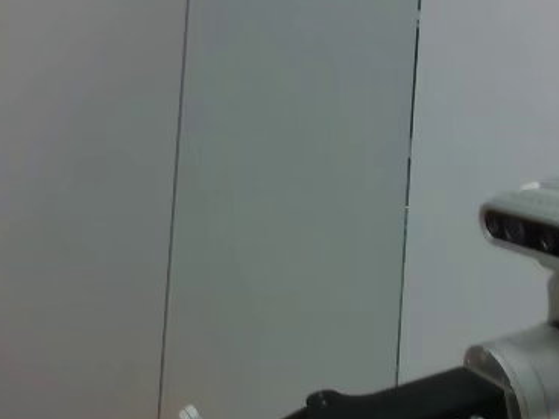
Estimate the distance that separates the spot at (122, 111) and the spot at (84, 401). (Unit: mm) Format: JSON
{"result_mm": 205}
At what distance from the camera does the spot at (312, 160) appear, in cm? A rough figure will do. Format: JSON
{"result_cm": 88}
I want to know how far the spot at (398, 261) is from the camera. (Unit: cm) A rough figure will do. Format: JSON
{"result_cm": 104}
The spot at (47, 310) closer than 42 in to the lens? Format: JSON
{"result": true}
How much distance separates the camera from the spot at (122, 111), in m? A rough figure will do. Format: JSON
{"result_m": 0.65}
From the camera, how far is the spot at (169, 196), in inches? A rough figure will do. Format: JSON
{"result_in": 27}
